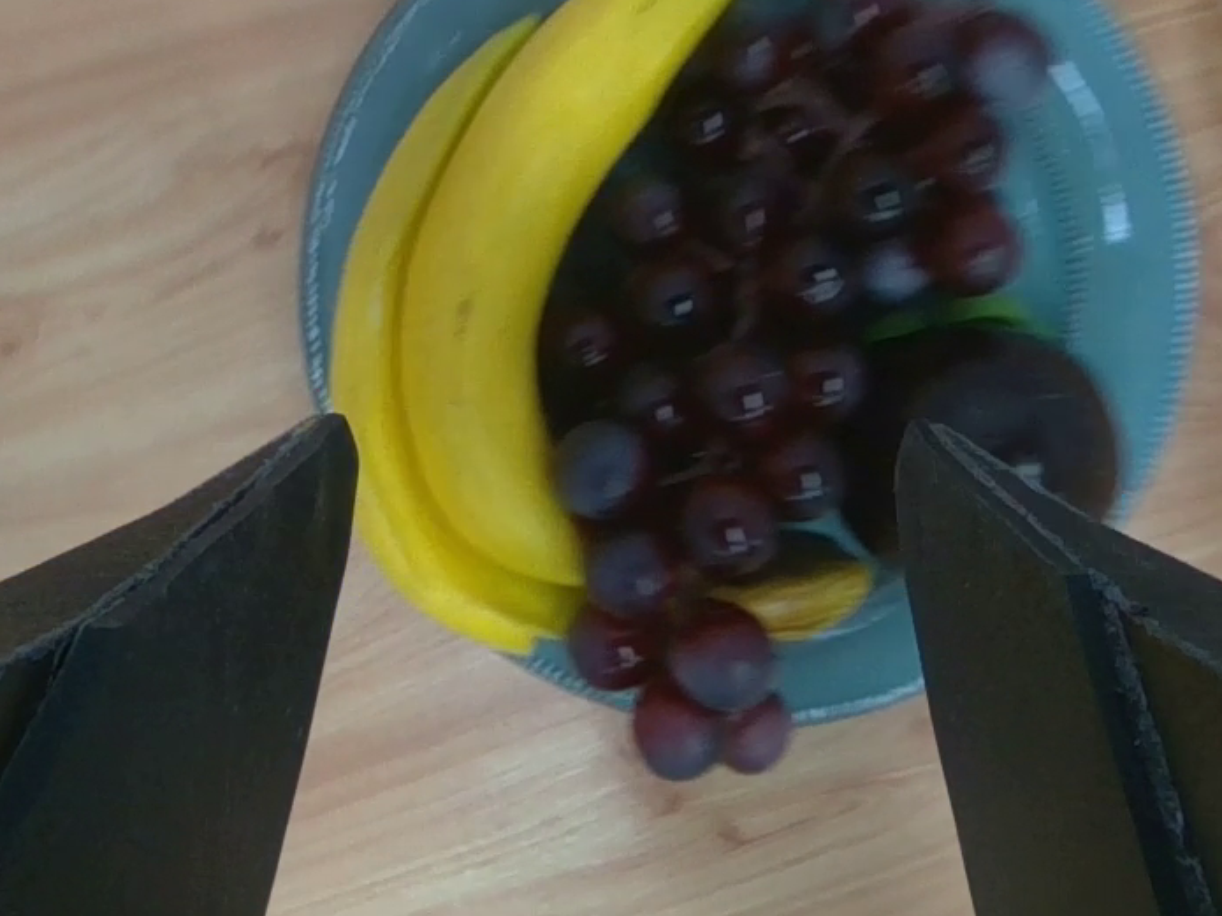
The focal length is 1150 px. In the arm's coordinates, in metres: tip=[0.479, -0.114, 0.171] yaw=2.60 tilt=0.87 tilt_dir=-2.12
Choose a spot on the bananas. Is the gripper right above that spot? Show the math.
Bananas: at (533, 231)
Going straight down, the gripper lands at: (626, 396)
Gap right in the picture ≈ -0.018 m
Gap up in the picture ≈ 0.034 m
Picture right, in the arm's axes = (cos(yaw), sin(yaw)) = (cos(2.60), sin(2.60)) = (-0.857, 0.516)
Picture up, in the arm's axes = (-sin(yaw), cos(yaw)) = (-0.516, -0.857)
Move = gap right × picture right + gap up × picture up = -0.018 × (-0.857, 0.516) + 0.034 × (-0.516, -0.857) = (-0.002, -0.038) m
Target = tip + move = (0.479, -0.114) + (-0.002, -0.038) = (0.477, -0.152) m
Distance to move = √((-0.002)² + (-0.038)²) = 0.038 m
Lined up (within 0.02 m)? 0.038 ≥ 0.02, so no
